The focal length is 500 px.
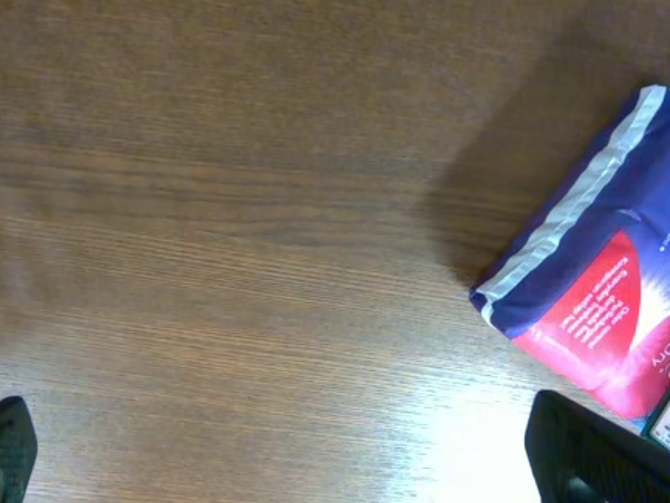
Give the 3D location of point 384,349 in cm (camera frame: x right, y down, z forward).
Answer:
(2.6, 5.3, 28.1)

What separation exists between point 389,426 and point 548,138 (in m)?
0.177

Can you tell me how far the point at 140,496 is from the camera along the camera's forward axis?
0.286m

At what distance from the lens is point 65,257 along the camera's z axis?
247 millimetres

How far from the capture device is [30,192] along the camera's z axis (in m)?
0.238

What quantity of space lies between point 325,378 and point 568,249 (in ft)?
0.455

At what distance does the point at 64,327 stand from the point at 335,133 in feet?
0.576

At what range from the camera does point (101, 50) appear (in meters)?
0.226

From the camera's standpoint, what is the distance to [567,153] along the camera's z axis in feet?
0.874

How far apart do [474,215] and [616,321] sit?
0.080 meters

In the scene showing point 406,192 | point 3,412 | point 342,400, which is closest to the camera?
point 3,412

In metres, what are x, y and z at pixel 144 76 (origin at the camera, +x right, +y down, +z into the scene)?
(-0.092, -0.084, 0.232)

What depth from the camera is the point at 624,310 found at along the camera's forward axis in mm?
226

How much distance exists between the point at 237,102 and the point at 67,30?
8.6 cm

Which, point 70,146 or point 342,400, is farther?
point 342,400

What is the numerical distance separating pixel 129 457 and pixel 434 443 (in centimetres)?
17.6

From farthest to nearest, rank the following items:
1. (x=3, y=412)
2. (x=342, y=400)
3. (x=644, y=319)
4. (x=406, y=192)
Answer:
1. (x=342, y=400)
2. (x=406, y=192)
3. (x=644, y=319)
4. (x=3, y=412)

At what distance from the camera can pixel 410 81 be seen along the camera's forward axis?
24.8 centimetres

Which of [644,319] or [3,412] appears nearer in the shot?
[3,412]

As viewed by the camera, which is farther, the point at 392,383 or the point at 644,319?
the point at 392,383

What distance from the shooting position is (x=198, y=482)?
28.9 cm

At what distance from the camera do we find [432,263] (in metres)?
0.272

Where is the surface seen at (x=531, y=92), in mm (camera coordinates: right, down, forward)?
(96, -79, 256)
